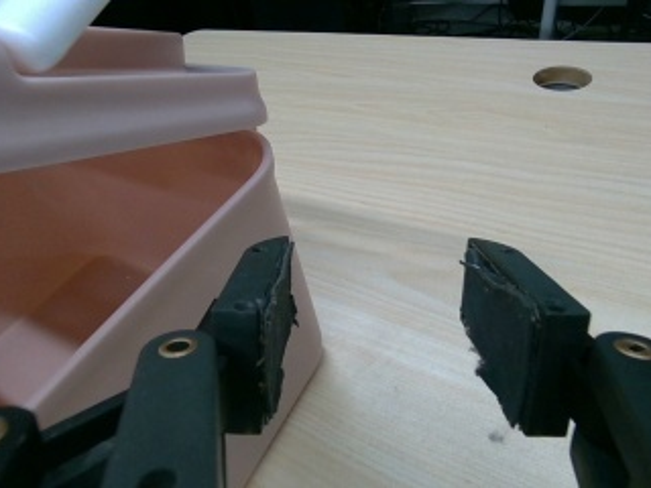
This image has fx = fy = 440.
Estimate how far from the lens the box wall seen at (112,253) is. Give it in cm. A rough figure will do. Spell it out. Thirty-two centimetres.
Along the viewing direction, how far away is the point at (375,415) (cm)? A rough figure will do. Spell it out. Twenty-one centimetres.
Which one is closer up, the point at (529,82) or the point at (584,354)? The point at (584,354).
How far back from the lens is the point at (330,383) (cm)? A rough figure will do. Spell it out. Twenty-three centimetres.
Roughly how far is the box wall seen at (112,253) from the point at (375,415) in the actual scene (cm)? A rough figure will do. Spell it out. Twenty-two centimetres.
